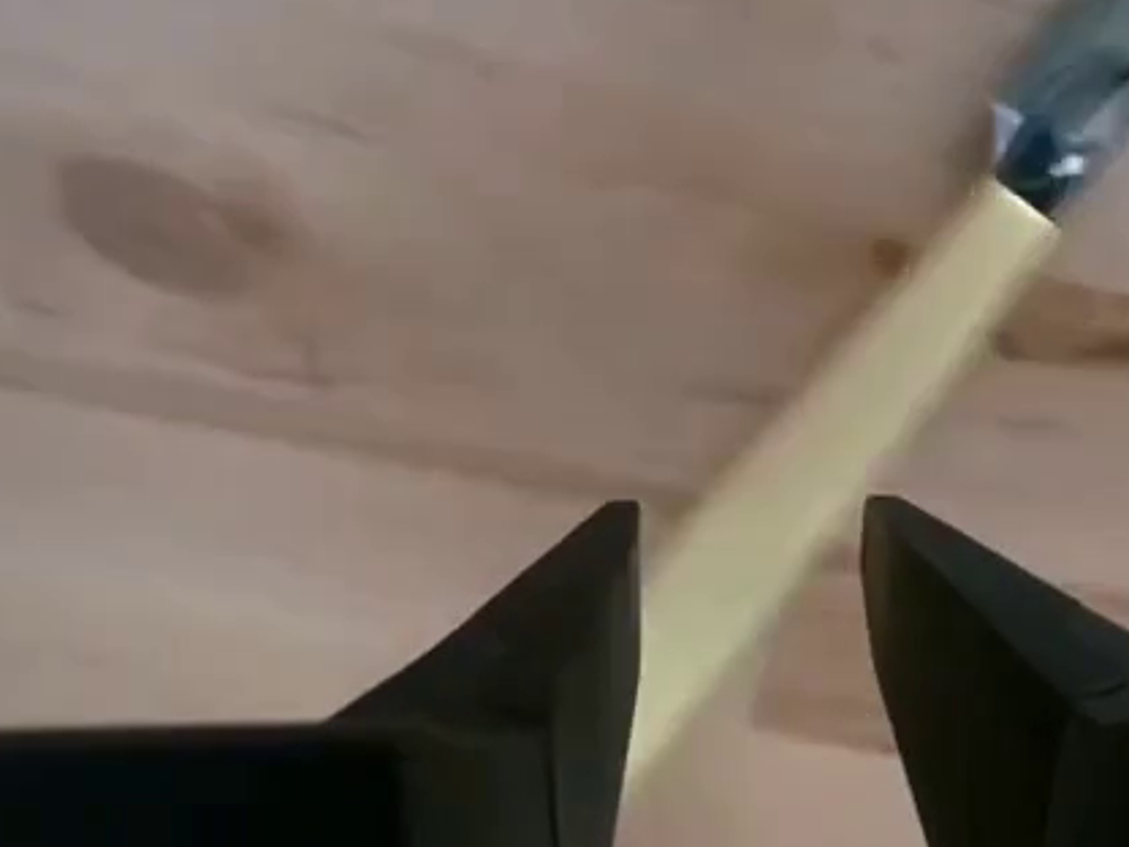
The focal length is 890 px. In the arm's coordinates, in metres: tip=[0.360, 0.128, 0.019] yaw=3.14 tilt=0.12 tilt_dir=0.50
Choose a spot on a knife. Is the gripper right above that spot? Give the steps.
Knife: at (867, 424)
Where the gripper would land: (752, 434)
Error right in the picture ≈ 0.017 m
Error up in the picture ≈ 0.002 m
Picture right, in the arm's axes = (cos(yaw), sin(yaw)) = (cos(3.14), sin(3.14)) = (-1.000, 0.002)
Picture up, in the arm's axes = (-sin(yaw), cos(yaw)) = (-0.002, -1.000)
Move = error right * picture right + error up * picture up = 0.017 * (-1.000, 0.002) + 0.002 * (-0.002, -1.000) = (-0.017, -0.002) m
Goal = tip + move = (0.360, 0.128) + (-0.017, -0.002) = (0.343, 0.126) m
Length of the move = sqrt((-0.017)^2 + (-0.002)^2) = 0.017 m
Lined up (within 0.02 m)? 0.017 < 0.02, so yes
